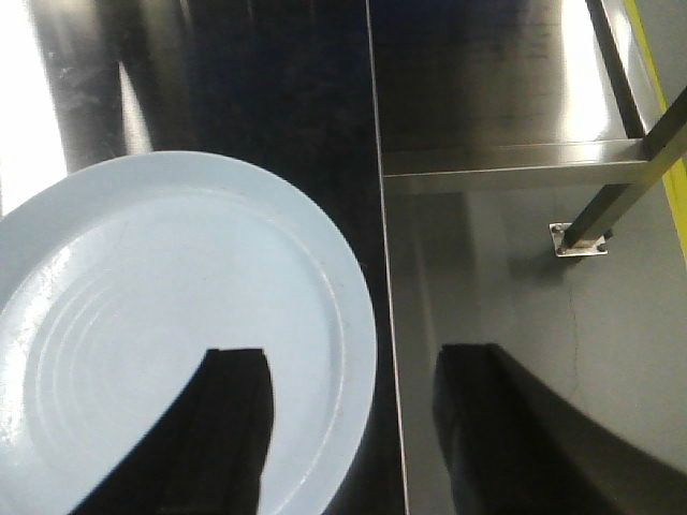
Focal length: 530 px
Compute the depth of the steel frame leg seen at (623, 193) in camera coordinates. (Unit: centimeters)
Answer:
81.1 centimeters.
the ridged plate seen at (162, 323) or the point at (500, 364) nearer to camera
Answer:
That would be the point at (500, 364).
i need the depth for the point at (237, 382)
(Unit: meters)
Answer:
Looks like 0.099 meters.
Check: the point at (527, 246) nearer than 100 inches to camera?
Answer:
yes
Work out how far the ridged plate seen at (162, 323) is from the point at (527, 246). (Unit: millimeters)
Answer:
Around 969 millimeters.
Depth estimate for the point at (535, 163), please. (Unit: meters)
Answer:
It's 0.730 meters away.
